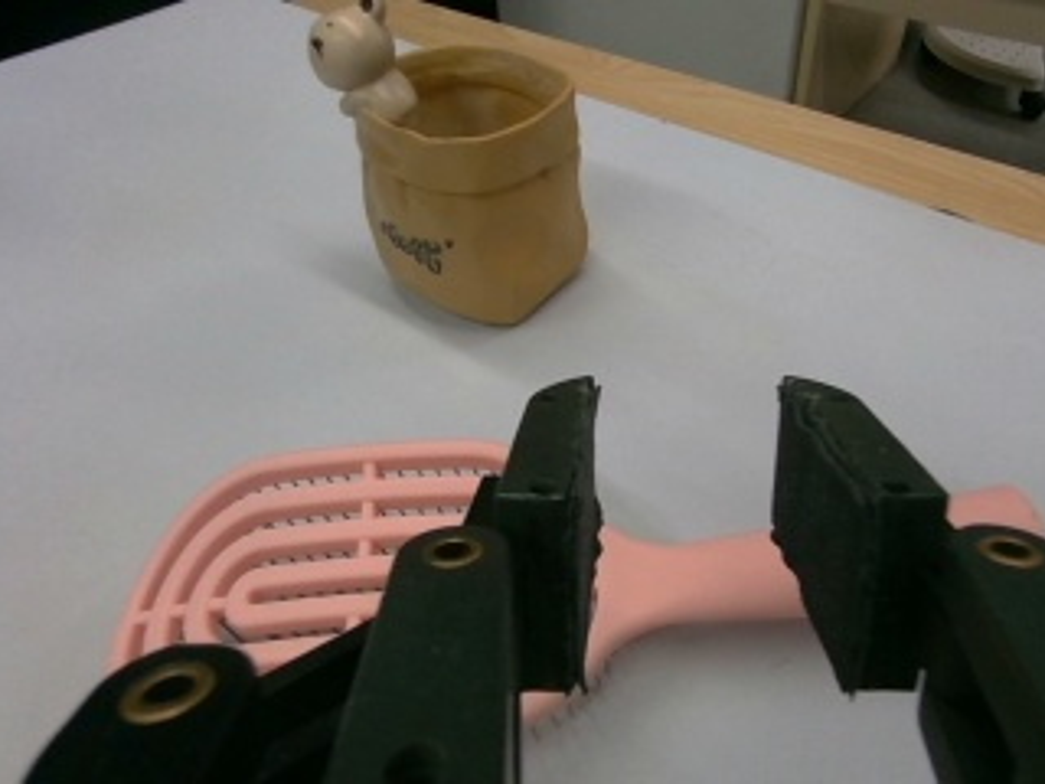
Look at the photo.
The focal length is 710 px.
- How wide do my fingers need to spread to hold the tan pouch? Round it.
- 0.07 meters.
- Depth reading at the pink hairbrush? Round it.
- 0.16 meters.
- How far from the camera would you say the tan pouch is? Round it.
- 0.22 meters.
